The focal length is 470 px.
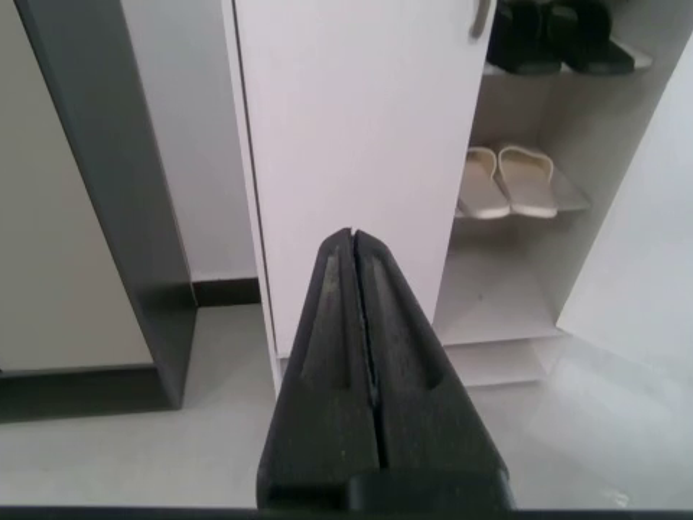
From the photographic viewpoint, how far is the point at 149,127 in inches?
28.36

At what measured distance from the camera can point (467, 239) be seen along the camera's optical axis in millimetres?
924

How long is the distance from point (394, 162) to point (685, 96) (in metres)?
0.320

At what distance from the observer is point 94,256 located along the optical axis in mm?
565

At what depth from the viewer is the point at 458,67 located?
18.56 inches

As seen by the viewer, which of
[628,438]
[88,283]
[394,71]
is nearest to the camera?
[394,71]

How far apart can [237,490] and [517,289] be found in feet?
1.861

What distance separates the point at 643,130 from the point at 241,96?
463 mm

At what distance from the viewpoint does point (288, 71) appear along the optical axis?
0.456m

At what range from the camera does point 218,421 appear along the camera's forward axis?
0.776 meters

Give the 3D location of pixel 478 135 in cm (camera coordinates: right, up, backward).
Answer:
(22.1, 20.9, -80.2)

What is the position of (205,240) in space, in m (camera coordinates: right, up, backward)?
(-0.270, 0.037, -0.884)

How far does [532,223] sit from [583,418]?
0.345m

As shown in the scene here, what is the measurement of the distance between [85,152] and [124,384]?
45.5 centimetres

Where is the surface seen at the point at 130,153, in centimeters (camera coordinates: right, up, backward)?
(-30.0, 14.7, -63.3)

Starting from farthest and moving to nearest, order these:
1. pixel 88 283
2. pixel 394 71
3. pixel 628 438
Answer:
pixel 628 438, pixel 88 283, pixel 394 71

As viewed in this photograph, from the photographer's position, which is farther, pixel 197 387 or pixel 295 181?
pixel 197 387

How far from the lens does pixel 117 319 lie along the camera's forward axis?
25.02 inches

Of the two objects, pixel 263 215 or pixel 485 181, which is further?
pixel 485 181

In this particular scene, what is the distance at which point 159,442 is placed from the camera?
2.433 ft

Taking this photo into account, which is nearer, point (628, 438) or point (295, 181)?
point (295, 181)

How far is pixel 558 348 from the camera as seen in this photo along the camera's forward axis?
0.798 meters

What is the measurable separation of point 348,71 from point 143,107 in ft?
1.305
